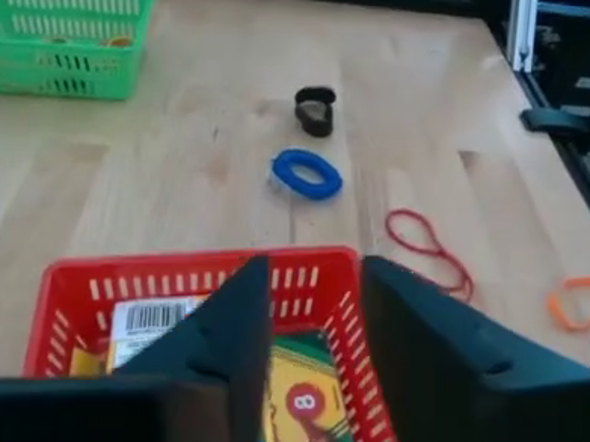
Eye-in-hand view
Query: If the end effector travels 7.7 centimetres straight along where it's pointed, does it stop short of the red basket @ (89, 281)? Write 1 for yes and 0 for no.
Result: 1
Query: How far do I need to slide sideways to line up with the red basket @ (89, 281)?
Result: Left: 98 millimetres.
